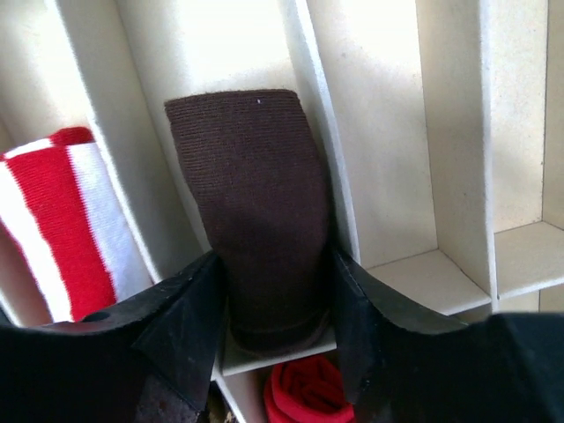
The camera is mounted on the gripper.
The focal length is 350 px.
Measure the width of the brown sock from the image. Report lengths in inches. Reply in plain English.
Around 1.6 inches across.
